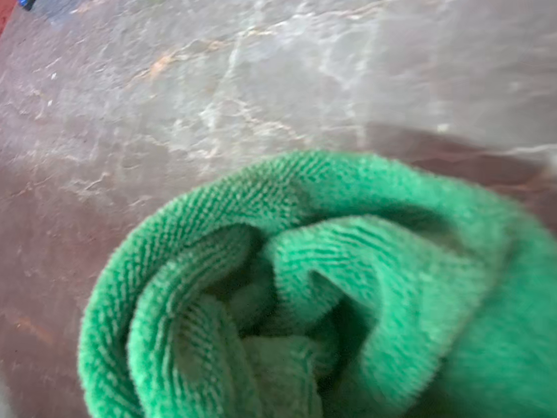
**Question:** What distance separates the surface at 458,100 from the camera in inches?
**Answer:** about 5 inches

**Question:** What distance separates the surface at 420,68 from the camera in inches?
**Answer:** about 5 inches

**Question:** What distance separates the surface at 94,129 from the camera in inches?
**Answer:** about 9 inches

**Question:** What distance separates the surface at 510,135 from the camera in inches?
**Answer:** about 4 inches

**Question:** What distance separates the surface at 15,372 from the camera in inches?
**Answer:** about 7 inches

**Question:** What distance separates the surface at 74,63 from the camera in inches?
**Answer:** about 11 inches

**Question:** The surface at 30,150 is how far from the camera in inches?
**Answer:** about 11 inches

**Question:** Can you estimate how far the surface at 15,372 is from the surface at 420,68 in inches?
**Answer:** about 10 inches

